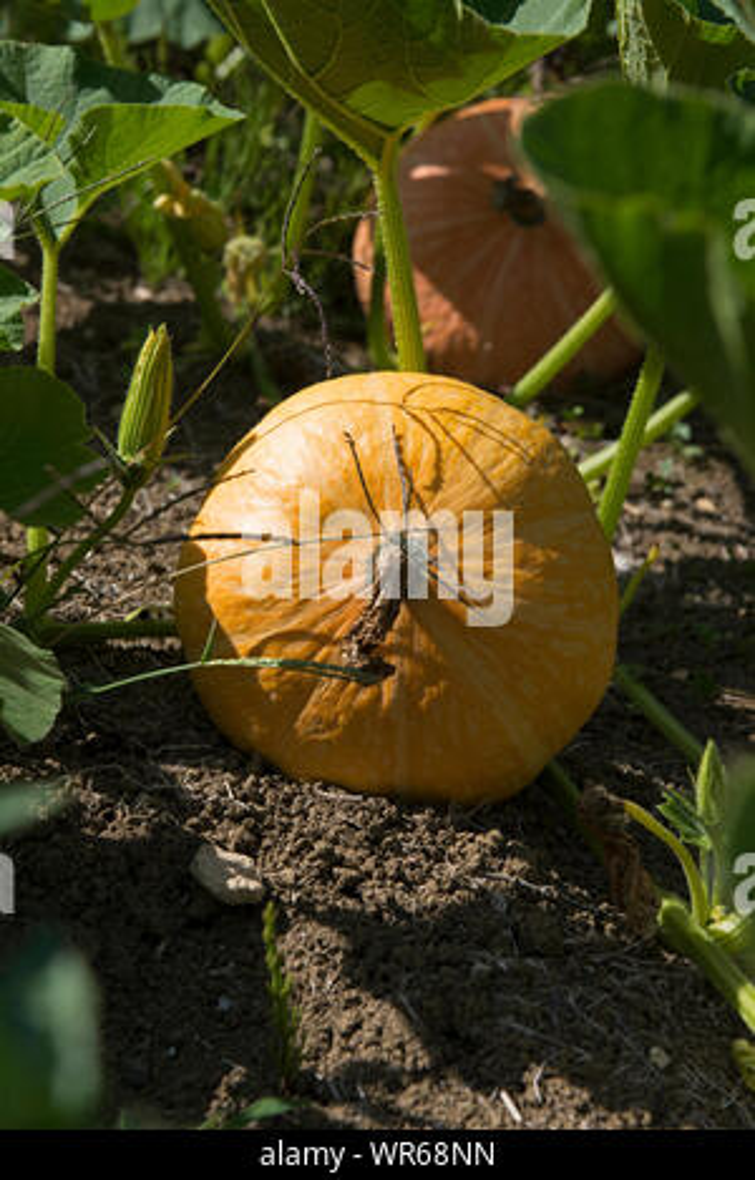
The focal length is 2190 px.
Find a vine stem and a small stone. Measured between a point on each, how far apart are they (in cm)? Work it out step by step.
Vine stem: at (46, 363), depth ≈ 143.9 cm
Small stone: at (227, 876), depth ≈ 126.3 cm
Offset in the image plane ≈ 34.0 cm
Depth offset = 143.9 − 126.3 = 17.6 cm
Straight-line distance = √(offset in the image plane² + depth offset²) = √(34.0² + 17.6²) = 38.3 cm
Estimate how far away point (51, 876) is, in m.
1.26
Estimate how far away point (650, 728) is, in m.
1.56
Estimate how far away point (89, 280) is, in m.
2.03
